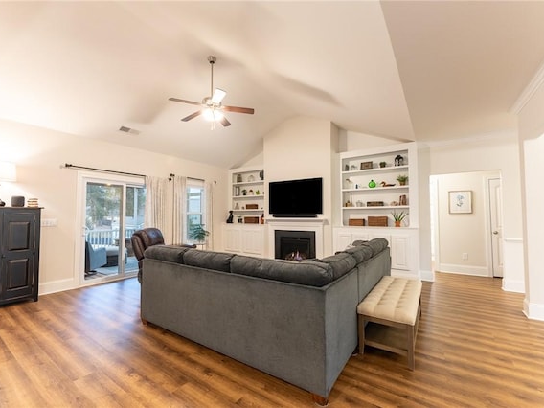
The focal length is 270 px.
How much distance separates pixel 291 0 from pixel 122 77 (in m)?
2.68

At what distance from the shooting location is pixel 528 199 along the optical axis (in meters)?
3.44

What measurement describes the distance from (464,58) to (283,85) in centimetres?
238

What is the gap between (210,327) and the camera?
2412mm

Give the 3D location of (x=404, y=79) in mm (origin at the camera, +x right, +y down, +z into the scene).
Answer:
(1472, -1395, 3043)

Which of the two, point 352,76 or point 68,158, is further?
point 68,158

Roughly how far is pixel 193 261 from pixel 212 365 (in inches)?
35.4

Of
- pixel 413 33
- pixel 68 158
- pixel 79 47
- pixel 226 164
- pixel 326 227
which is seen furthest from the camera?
pixel 226 164

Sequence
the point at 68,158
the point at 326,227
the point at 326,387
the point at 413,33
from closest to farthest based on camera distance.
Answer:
the point at 326,387
the point at 413,33
the point at 68,158
the point at 326,227

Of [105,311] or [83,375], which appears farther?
[105,311]

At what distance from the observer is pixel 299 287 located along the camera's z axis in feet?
6.33

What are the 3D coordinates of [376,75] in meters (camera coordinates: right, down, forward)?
(1.22, -1.51, 3.19)

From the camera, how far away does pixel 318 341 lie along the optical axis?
1824 mm

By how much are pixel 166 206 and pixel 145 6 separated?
4014 mm

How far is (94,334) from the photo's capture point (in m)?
2.75

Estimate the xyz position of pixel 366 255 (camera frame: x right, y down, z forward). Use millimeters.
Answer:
(946, 518, 2737)

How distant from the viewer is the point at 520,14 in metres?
2.03

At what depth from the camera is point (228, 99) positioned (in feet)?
15.8

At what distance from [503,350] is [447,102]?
2.83 m

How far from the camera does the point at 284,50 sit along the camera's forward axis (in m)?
3.14

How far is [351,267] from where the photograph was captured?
2.26m

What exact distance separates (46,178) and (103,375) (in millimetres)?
3695

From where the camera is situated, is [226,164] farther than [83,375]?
Yes
